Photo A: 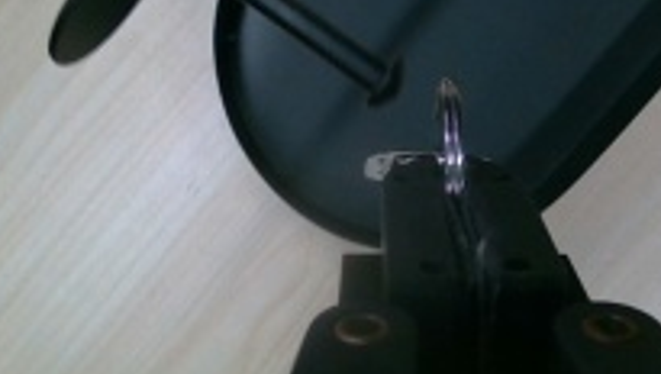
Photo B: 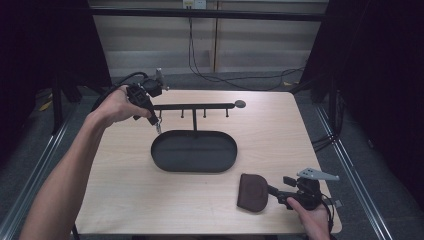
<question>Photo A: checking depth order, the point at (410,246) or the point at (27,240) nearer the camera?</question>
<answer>the point at (410,246)</answer>
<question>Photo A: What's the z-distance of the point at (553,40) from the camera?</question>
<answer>about 27.7 cm</answer>
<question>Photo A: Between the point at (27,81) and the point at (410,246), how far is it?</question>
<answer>about 24.9 cm</answer>
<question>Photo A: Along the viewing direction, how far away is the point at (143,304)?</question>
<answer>about 30.3 cm</answer>
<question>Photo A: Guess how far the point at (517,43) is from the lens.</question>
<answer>about 27.8 cm</answer>
